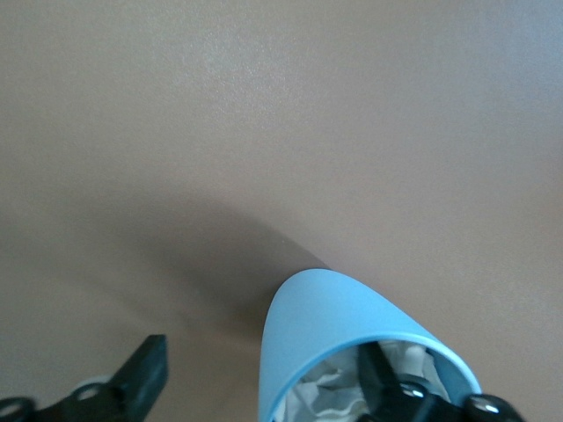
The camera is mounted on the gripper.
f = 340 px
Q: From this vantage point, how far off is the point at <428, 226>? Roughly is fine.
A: Around 22 cm.
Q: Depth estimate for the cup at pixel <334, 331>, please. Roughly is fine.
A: Around 13 cm.
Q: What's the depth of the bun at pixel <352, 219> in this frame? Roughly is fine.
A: I don't see a bun.
